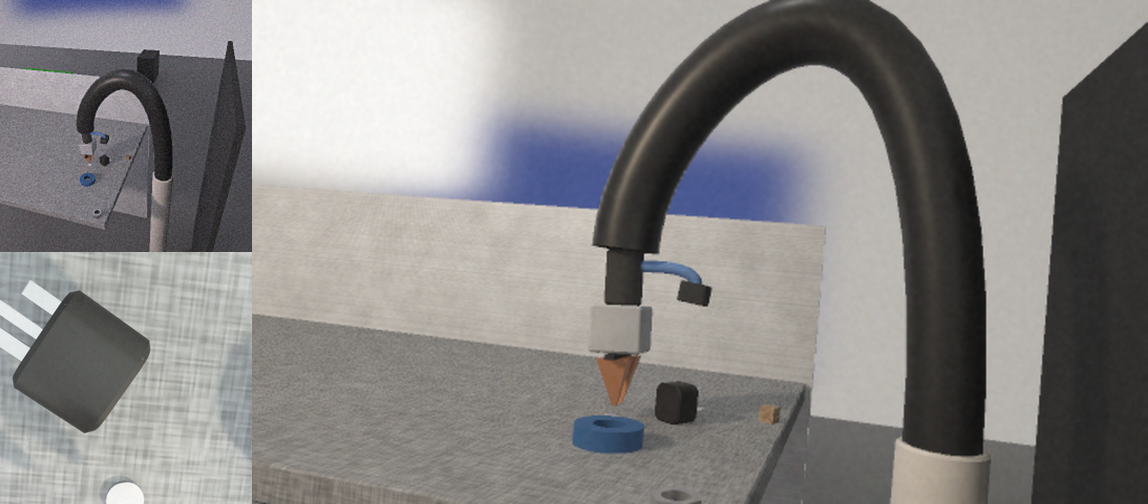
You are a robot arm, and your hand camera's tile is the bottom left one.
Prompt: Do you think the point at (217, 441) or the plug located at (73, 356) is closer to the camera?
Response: plug located at (73, 356)

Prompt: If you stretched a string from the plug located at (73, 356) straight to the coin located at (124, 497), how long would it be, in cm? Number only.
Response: 8.3

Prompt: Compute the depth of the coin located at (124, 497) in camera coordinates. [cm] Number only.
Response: 13.9

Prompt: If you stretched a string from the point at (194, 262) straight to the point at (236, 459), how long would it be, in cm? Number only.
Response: 9.4

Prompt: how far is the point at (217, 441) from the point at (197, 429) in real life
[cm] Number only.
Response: 1.2

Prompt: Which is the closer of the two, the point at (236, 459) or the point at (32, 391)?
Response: point at (32, 391)

